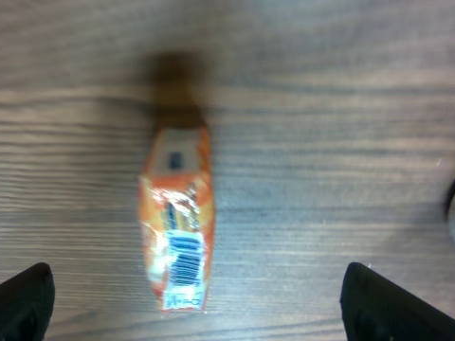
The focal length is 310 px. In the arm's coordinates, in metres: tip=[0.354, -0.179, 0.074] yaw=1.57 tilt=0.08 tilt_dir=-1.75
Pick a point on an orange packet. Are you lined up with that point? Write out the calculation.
Orange packet: pixel (175, 186)
Going straight down, the gripper lands at: (195, 230)
Error right in the picture ~ -0.007 m
Error up in the picture ~ 0.018 m
Picture right, in the arm's axes = (cos(yaw), sin(yaw)) = (cos(1.57), sin(1.57)) = (0.001, 1.000)
Picture up, in the arm's axes = (-sin(yaw), cos(yaw)) = (-1.000, 0.001)
Move = error right * picture right + error up * picture up = -0.007 * (0.001, 1.000) + 0.018 * (-1.000, 0.001) = (-0.018, -0.007) m
Target = tip + move = (0.354, -0.179) + (-0.018, -0.007) = (0.336, -0.186) m
Length of the move = sqrt((-0.018)**2 + (-0.007)**2) = 0.019 m
Lined up (within 0.02 m)? 0.019 < 0.02, so yes
